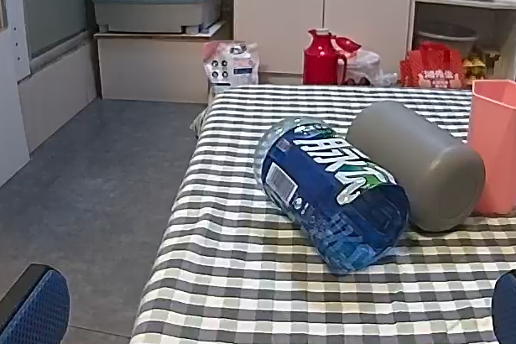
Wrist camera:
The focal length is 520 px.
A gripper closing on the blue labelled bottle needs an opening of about 61 mm.
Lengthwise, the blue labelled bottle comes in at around 119 mm.
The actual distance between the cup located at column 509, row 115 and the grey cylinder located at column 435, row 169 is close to 72 mm.
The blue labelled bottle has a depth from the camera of 313 mm.
